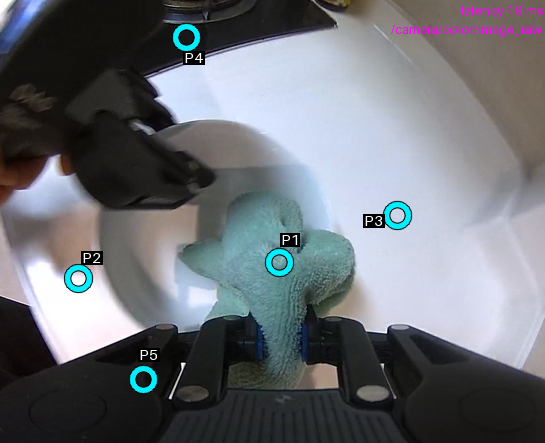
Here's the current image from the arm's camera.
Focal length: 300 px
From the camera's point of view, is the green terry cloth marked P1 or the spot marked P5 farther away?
The more distant is the green terry cloth marked P1.
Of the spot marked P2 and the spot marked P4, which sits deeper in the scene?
It's the spot marked P4.
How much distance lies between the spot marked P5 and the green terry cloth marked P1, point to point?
It comes to 6.6 centimetres.
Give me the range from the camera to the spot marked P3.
Its depth is about 32.0 centimetres.
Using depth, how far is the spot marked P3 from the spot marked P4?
I get 32.8 centimetres.
